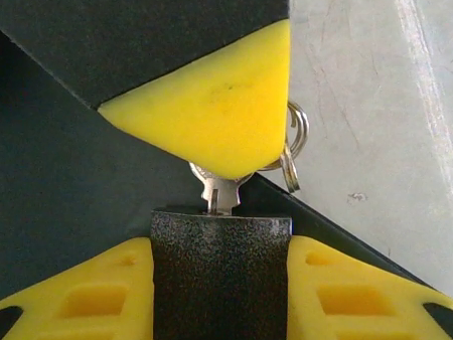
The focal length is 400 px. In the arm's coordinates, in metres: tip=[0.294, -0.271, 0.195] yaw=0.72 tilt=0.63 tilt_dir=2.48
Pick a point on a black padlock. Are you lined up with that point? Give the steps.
Black padlock: pixel (219, 298)
Where the gripper would land if it went straight down: (221, 262)
Error right in the image ≈ 0.000 m
Error up in the image ≈ -0.006 m
Image right, in the arm's axes = (cos(yaw), sin(yaw)) = (cos(0.72), sin(0.72)) = (0.752, 0.659)
Image up, in the arm's axes = (-sin(yaw), cos(yaw)) = (-0.659, 0.752)
Move = error right · image right + error up · image up = 0.000 · (0.752, 0.659) + (-0.006) · (-0.659, 0.752) = (0.004, -0.005) m
Target = tip + move = (0.294, -0.271) + (0.004, -0.005) = (0.298, -0.276) m
Distance to move = √(0.004² + (-0.005)²) = 0.006 m
Lined up (within 0.02 m)? 0.006 < 0.02, so yes
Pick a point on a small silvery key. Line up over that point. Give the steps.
Small silvery key: pixel (221, 190)
Where the gripper would land if it went straight down: (221, 262)
Error right in the image ≈ 0.000 m
Error up in the image ≈ 0.017 m
Image right, in the arm's axes = (cos(yaw), sin(yaw)) = (cos(0.72), sin(0.72)) = (0.752, 0.659)
Image up, in the arm's axes = (-sin(yaw), cos(yaw)) = (-0.659, 0.752)
Move = error right · image right + error up · image up = 0.000 · (0.752, 0.659) + 0.017 · (-0.659, 0.752) = (-0.011, 0.013) m
Target = tip + move = (0.294, -0.271) + (-0.011, 0.013) = (0.283, -0.258) m
Distance to move = √((-0.011)² + 0.013²) = 0.017 m
Lined up before the move (within 0.02 m)? 0.017 < 0.02, so yes
